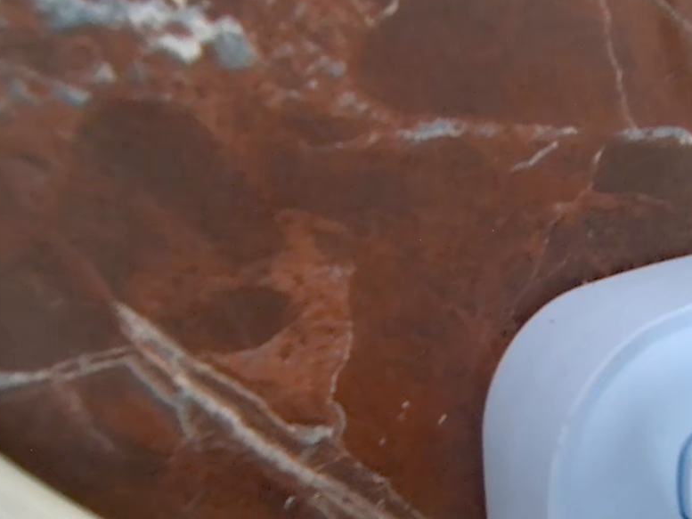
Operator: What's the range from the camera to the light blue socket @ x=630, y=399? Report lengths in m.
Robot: Its depth is about 0.074 m.
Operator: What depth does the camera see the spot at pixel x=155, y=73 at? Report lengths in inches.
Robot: Its depth is about 3.6 in.
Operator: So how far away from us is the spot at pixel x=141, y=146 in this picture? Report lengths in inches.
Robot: About 3.6 in.
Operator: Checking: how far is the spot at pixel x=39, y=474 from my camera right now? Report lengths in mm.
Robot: Somewhere near 94 mm.
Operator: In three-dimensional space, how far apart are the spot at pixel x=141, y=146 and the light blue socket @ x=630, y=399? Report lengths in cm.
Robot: Straight line: 7.3 cm.
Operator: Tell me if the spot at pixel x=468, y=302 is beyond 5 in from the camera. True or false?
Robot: false
